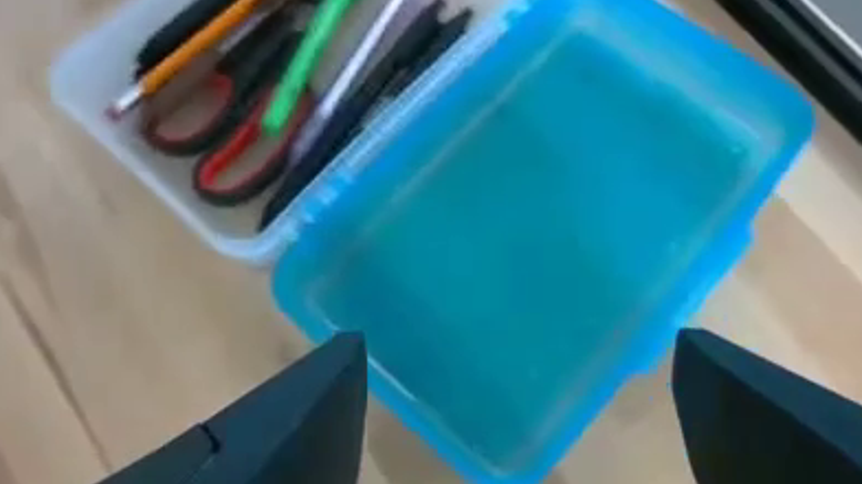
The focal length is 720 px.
**Question:** How far off are the gripper fingertips from the red-handled scissors at [199, 137]? Roughly is fine. Tell me briefly.
**Answer:** Measured at the fingertips, my distance to the red-handled scissors at [199, 137] is 0.26m.

